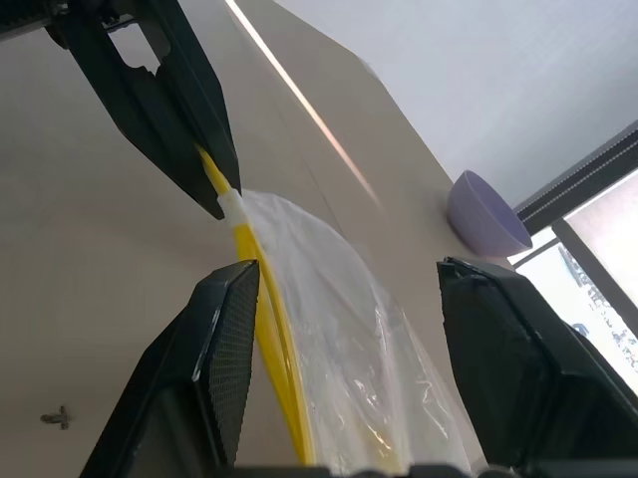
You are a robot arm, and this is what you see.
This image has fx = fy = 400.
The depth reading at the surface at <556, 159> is 80.8 cm.
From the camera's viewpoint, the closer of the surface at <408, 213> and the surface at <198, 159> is the surface at <198, 159>.
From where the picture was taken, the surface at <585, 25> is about 78.1 cm away.
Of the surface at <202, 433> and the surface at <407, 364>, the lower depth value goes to the surface at <202, 433>.
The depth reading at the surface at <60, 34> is 12.1 cm.
